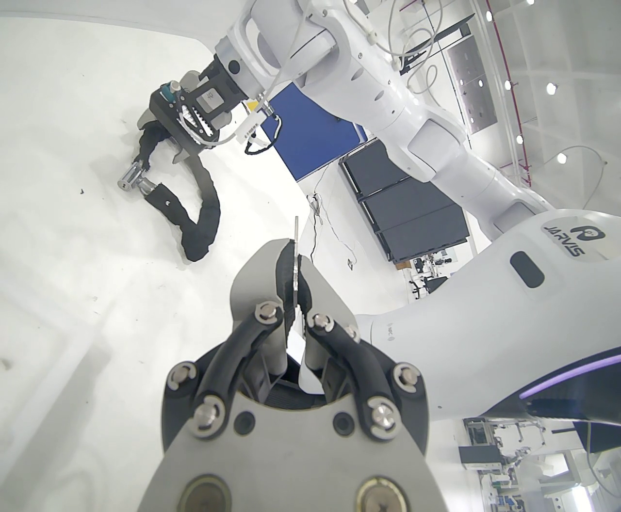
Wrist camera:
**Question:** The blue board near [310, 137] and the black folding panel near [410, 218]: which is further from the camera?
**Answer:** the black folding panel

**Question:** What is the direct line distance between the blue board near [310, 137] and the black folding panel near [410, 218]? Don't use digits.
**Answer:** three thousand eight hundred seventeen millimetres

